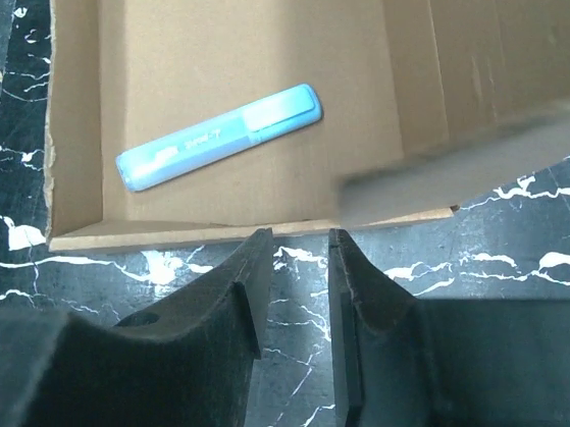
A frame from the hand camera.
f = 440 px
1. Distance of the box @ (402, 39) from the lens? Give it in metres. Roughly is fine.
0.26 m
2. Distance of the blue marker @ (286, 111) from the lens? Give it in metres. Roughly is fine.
0.25 m
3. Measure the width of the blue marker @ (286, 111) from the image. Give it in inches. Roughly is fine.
1 in
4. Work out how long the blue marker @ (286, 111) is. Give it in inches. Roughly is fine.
5 in
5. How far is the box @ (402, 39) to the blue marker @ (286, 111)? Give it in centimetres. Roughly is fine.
8 cm
